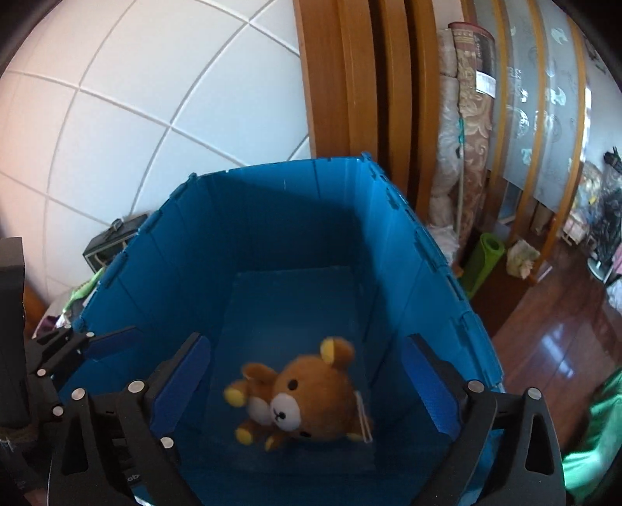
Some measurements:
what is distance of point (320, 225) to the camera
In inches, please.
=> About 22.0 inches from the camera.
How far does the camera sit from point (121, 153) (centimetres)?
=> 53.0 centimetres from the camera.
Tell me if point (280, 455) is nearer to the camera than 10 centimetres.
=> Nope
